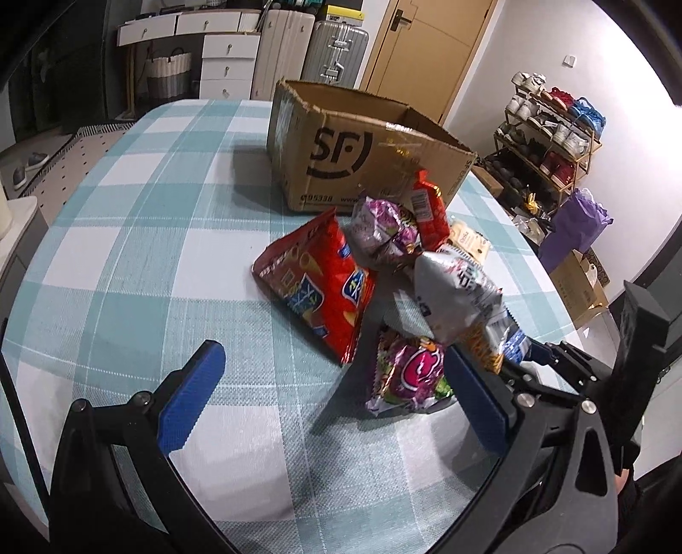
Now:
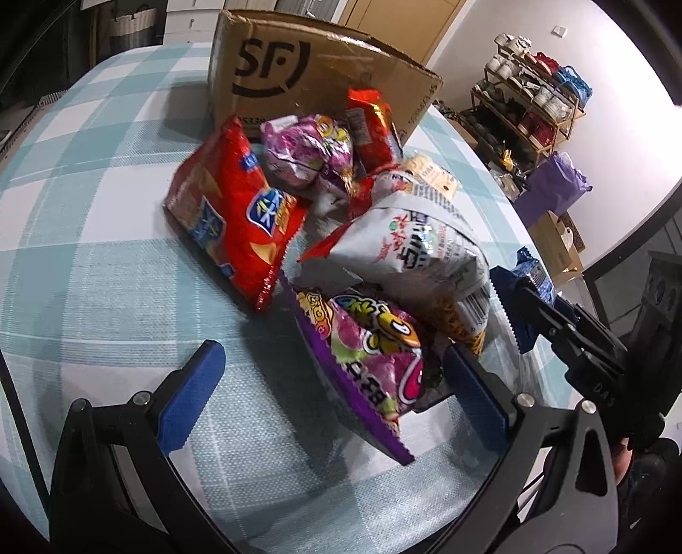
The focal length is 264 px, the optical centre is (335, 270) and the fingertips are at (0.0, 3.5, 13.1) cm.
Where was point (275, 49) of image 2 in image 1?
[344, 138]
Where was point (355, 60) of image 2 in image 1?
[407, 147]
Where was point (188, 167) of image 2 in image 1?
[283, 246]
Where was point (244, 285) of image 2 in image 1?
[334, 342]
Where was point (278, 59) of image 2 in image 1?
[346, 147]
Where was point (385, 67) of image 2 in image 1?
[430, 150]
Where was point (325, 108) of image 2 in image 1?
[382, 187]
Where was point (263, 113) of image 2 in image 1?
[331, 192]
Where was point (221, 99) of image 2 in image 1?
[296, 178]
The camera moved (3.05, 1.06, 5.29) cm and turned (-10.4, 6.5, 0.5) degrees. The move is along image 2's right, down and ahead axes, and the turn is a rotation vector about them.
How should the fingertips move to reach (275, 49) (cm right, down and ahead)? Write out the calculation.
Same point in image 1: (344, 138)
Lens distortion: too large to triangulate
Depth ~ 15.0 cm
Right of the camera ~ -4.8 cm
Down from the camera ~ -17.7 cm
Offset = (right, down, depth) - fingertips = (-4.8, -17.7, 15.0) - (0.0, 3.5, 13.1) = (-4.8, -21.2, 1.9) cm
Between the fingers? no
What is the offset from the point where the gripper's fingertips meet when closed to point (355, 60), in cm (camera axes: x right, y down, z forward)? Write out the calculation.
Same point in image 1: (407, 147)
Lens distortion: too large to triangulate
Depth ~ 17.9 cm
Right of the camera ~ 1.7 cm
Down from the camera ~ -18.8 cm
Offset = (right, down, depth) - fingertips = (1.7, -18.8, 17.9) - (0.0, 3.5, 13.1) = (1.7, -22.3, 4.8) cm
Between the fingers? no
